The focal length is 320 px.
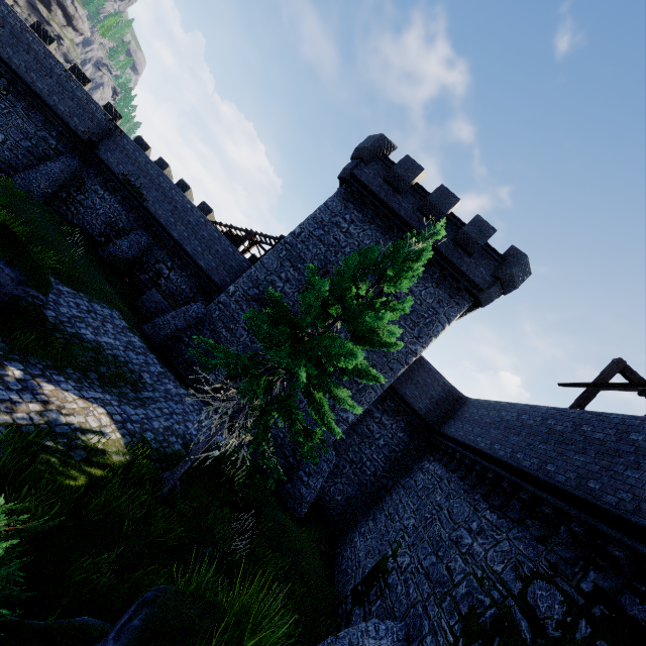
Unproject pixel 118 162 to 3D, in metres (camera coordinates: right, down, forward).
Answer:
(-14.75, -11.62, 23.31)

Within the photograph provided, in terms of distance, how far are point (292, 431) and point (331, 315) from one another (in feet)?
10.9

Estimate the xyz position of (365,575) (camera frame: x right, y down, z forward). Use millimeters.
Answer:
(1671, 9846, 12578)

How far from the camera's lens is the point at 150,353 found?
15008mm

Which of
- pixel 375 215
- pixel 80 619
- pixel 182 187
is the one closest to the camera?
pixel 80 619

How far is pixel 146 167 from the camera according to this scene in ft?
75.9

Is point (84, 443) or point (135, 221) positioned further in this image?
point (135, 221)

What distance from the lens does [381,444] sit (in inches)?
738

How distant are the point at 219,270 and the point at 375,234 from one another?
10.5m

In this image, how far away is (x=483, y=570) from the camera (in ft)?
27.4

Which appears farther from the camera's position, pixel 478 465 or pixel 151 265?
pixel 151 265

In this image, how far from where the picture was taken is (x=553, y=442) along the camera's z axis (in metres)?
9.39

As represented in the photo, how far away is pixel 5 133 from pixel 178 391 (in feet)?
75.5

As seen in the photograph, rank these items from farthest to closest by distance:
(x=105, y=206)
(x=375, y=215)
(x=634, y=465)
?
1. (x=105, y=206)
2. (x=375, y=215)
3. (x=634, y=465)

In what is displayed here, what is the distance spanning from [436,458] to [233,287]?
13.7 meters

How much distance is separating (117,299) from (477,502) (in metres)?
18.7

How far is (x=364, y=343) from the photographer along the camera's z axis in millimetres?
9031

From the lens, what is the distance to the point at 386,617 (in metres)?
9.82

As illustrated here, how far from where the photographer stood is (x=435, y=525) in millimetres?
11648

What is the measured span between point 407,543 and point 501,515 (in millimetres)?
4271

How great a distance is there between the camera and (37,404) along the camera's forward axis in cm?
746

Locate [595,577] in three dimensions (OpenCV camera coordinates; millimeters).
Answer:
(5037, 4719, 5980)

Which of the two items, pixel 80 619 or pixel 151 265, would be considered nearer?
pixel 80 619
